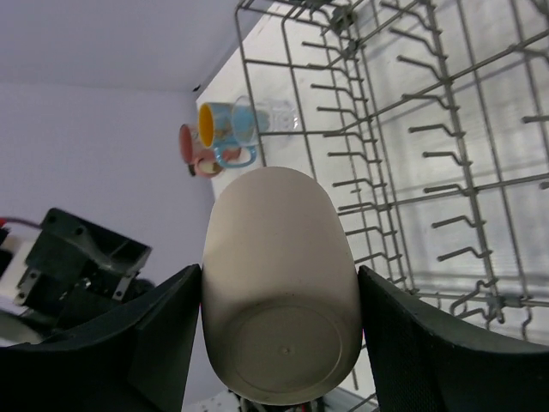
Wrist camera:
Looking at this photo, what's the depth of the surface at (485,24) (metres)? 0.315 m
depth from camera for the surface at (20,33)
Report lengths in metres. 0.617 m
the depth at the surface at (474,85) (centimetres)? 33.2 cm
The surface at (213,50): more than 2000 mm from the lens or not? no
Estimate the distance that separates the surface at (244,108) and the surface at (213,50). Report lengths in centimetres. 30.3 cm
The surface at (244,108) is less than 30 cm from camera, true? no
